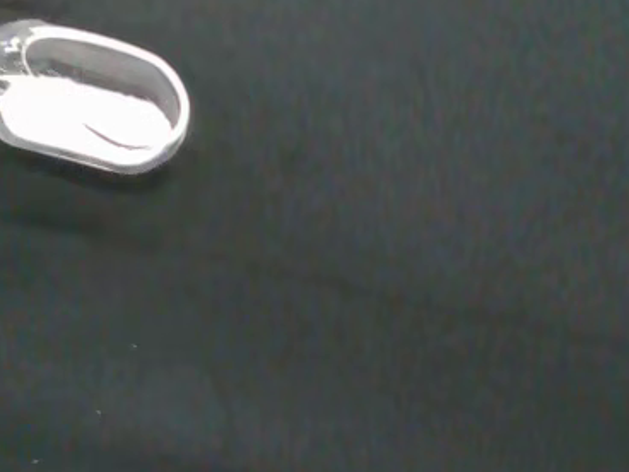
[request] Quick one: depth of the spot at pixel (558,82) in mm?
[reply] 339
[request] Quick one: depth of the spot at pixel (373,69) in mm?
[reply] 333
[request] Quick one: depth of the spot at pixel (262,47) in mm?
[reply] 333
